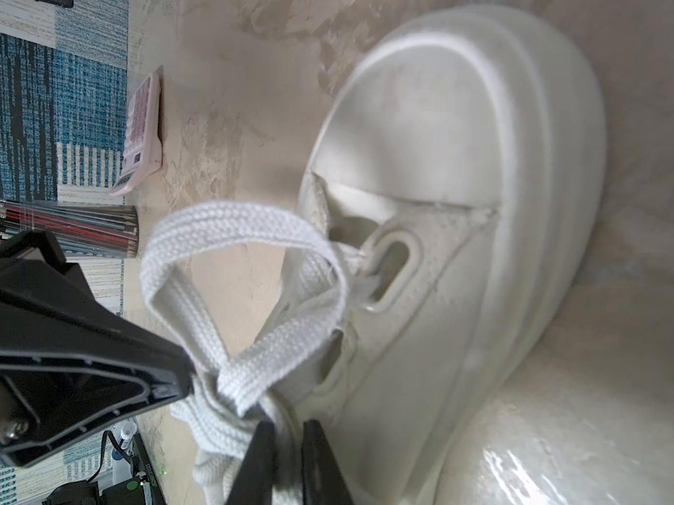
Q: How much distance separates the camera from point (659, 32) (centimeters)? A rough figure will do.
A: Around 10cm
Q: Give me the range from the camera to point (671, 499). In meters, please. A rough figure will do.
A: Around 0.10m
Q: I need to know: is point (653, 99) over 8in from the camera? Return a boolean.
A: False
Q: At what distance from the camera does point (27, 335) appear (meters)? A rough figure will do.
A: Around 0.09m
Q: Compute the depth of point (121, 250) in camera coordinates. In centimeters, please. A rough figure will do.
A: Around 48cm
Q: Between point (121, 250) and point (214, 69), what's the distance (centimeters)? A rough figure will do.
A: Around 34cm
